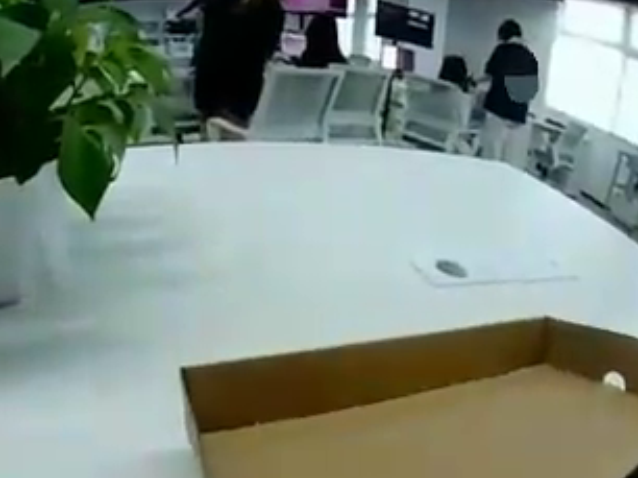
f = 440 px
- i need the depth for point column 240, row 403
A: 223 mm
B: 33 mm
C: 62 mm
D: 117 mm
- A
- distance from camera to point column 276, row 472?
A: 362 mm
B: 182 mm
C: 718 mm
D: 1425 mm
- B
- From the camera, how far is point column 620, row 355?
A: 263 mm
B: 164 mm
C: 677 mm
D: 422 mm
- A
